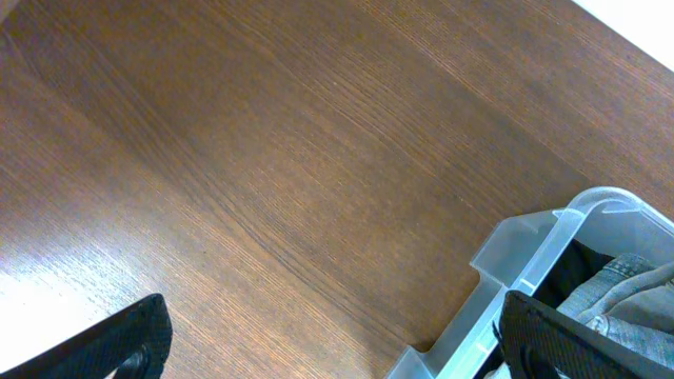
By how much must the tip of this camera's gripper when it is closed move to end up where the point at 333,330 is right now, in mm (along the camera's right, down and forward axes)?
(-4, 109, 252)

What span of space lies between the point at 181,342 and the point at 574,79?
49.7 cm

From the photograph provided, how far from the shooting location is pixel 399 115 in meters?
0.362

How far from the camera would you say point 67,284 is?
35.3cm

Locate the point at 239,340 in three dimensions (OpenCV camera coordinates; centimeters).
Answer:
(-10.1, 15.4, 34.8)

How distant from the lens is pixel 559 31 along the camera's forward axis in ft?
1.200

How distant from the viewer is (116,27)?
0.372 metres

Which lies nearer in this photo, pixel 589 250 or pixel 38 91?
pixel 589 250

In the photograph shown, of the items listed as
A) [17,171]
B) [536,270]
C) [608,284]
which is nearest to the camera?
[536,270]

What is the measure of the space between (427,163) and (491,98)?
99 millimetres

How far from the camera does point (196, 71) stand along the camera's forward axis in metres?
0.367

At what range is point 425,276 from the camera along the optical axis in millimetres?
350

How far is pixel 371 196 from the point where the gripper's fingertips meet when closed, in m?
0.265

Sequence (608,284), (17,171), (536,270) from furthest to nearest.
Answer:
(17,171) → (608,284) → (536,270)

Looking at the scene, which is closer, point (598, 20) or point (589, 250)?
point (589, 250)

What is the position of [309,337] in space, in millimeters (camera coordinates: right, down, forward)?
(-30, 150, 347)

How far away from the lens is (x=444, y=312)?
0.348 m

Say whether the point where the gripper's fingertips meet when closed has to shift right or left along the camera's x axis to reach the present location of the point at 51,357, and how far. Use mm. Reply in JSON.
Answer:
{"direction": "left", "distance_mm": 51}

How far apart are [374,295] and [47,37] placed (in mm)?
450

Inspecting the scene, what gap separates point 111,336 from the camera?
7.1cm

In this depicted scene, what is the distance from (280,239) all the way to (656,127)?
1.355 feet

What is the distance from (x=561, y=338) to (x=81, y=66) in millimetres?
472

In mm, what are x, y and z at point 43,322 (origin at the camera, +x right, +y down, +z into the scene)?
(-305, 137, 351)

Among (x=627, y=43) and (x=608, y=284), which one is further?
(x=627, y=43)

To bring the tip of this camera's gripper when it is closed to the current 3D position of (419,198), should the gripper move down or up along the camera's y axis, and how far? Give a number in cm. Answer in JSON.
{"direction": "up", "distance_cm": 2.5}

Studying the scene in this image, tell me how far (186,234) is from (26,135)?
0.206m

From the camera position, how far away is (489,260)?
333 millimetres
